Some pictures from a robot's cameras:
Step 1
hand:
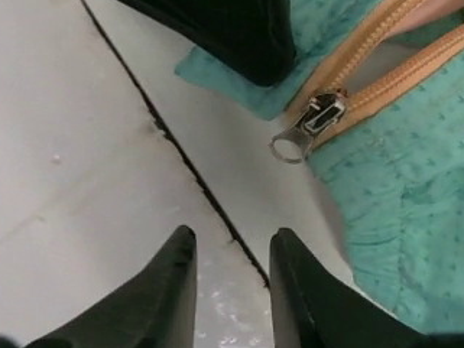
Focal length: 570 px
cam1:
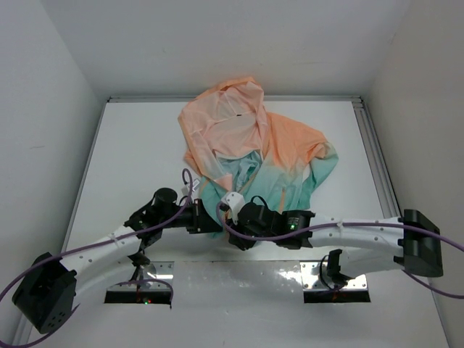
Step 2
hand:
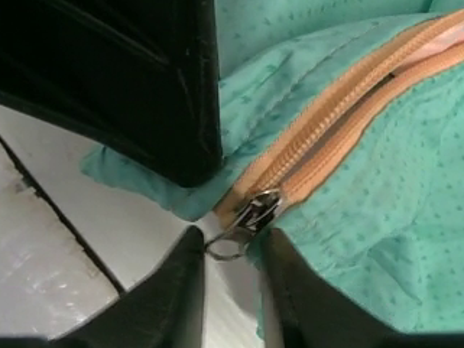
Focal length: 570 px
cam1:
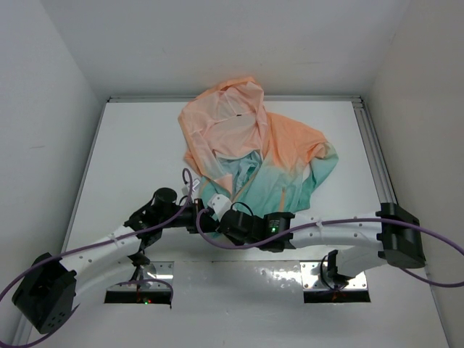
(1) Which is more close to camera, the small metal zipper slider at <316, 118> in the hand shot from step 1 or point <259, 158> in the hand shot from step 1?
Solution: small metal zipper slider at <316, 118> in the hand shot from step 1
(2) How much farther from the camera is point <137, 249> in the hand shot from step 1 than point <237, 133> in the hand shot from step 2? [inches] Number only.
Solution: 5.4
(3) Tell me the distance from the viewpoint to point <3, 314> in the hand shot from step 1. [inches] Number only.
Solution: 12.1
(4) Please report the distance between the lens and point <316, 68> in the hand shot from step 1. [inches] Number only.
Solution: 6.0
